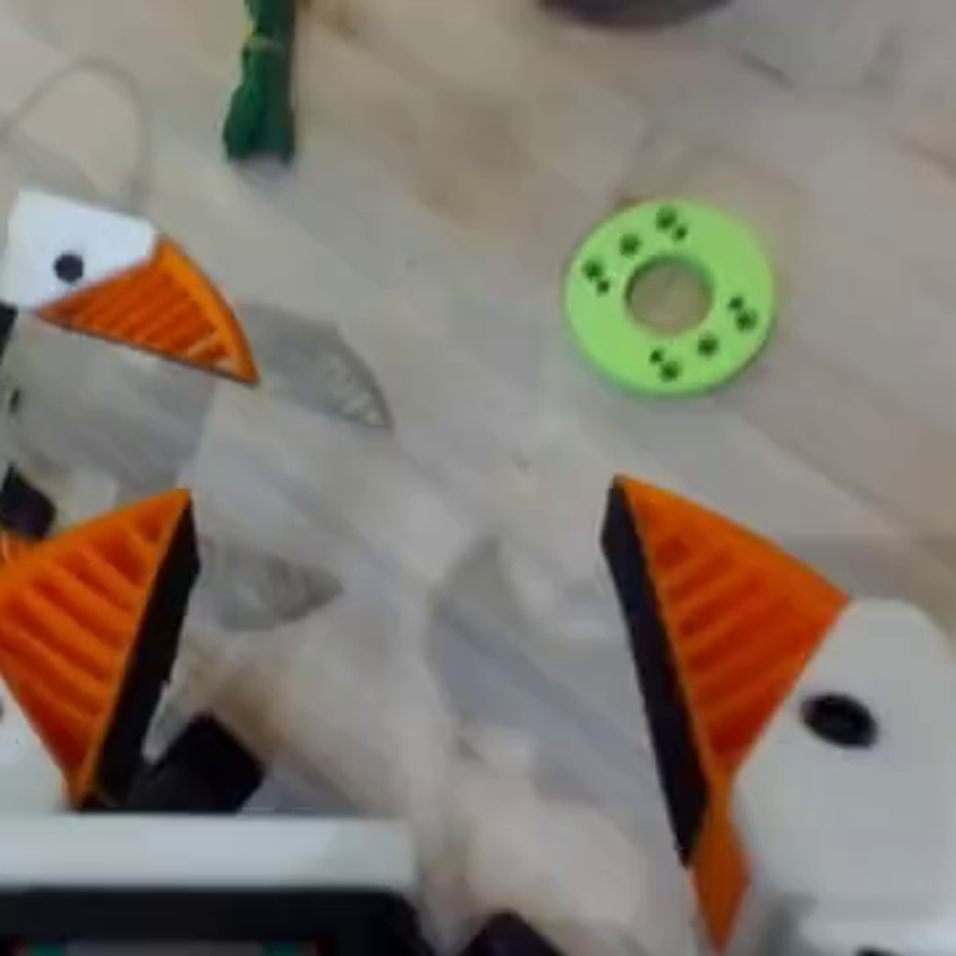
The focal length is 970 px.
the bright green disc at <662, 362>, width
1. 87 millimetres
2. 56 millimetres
1. 87 millimetres

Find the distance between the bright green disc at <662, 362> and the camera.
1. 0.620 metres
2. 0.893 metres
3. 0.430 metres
3. 0.430 metres

